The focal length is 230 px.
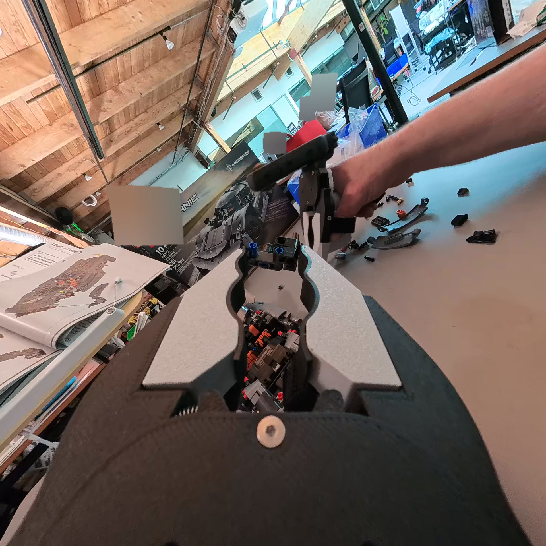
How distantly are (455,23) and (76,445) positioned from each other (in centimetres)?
640.1

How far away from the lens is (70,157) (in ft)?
14.586

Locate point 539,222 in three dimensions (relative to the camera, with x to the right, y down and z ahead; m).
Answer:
(0.231, -0.044, 0.199)

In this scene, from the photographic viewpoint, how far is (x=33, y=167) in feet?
12.978

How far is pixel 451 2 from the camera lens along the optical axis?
3822 mm

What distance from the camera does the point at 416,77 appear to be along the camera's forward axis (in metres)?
3.918

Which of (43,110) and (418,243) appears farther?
(43,110)

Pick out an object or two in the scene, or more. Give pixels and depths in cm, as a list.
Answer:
- set box (230, 218): 61.3 cm
- stand (85, 363): 34.0 cm
- partly built grey car (266, 348): 25.6 cm

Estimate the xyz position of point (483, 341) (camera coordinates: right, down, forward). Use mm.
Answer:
(150, 49, 164)

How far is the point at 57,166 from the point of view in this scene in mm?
4408

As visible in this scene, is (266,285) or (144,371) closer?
(144,371)

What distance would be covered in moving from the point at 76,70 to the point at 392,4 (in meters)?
5.437

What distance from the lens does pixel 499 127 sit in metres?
0.223

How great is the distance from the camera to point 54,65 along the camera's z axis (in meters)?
2.273

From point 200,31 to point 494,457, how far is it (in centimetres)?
642.1

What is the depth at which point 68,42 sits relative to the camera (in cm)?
260.7

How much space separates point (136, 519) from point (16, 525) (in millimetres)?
786

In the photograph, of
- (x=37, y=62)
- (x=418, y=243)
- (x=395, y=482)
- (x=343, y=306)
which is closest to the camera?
(x=395, y=482)
